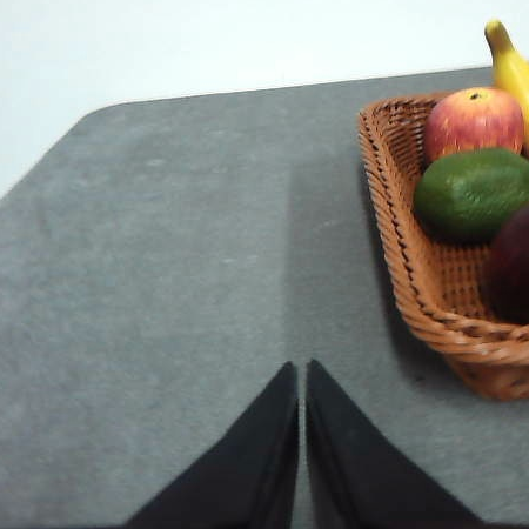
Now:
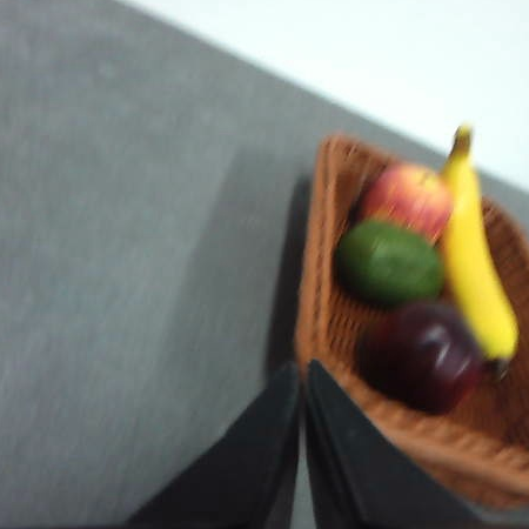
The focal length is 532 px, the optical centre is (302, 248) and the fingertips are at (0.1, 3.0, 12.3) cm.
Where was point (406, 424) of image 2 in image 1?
out of view
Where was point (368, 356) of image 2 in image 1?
[493, 291]
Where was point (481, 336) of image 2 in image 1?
out of view
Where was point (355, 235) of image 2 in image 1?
[426, 183]
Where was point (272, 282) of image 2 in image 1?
[368, 269]
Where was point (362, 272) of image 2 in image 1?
[450, 212]
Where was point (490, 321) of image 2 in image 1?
out of view
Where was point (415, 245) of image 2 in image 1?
[495, 160]
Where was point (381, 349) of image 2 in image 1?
[502, 278]
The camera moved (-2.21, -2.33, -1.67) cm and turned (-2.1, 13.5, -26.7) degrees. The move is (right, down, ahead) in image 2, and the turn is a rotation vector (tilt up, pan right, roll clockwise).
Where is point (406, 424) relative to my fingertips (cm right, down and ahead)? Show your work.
Same point in image 1: out of view, so can't triangulate
Estimated depth ≈ 23.2 cm
Right of the camera = (x − centre x) × depth / focal length = (406 − 302) × 23.2 / 532 = 4.5 cm
Down from the camera = (y − centre y) × depth / focal length = (424 − 248) × 23.2 / 532 = 7.7 cm
From the fingertips = (right, down, depth) − fingertips = (4.5, 7.7, 23.2) − (0.1, 3.0, 12.3) = (4.4, 4.7, 10.9) cm
Between the fingers? no
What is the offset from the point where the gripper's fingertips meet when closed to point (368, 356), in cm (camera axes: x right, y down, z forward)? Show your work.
Same point in image 1: (493, 291)
Lens distortion: small
Corrected for the turn = (493, 291) rotated by (2.1, -13.5, 26.7) degrees = (331, 320)
Parallax in x = 331 − 368 = -37 px
Pixels from centre = 331 − 302 = 29 px
Depth = (focal length × move right − pixels from centre × move ahead) / parallax = (532 × (-2.21) − 29 × (-1.67)) / (-37) = (-1175.72 − (-48.43)) / (-37) = -1127.29 / (-37) = 30.5 cm
Right of the camera = (x − centre x) × depth / focal length = (368 − 302) × 30.5 / 532 = 3.8 cm
Down from the camera = (y − centre y) × depth / focal length = (356 − 248) × 30.5 / 532 = 6.2 cm
From the fingertips = (right, down, depth) − fingertips = (3.8, 6.2, 30.5) − (0.1, 3.0, 12.3) = (3.7, 3.2, 18.2) cm
Between the fingers? no
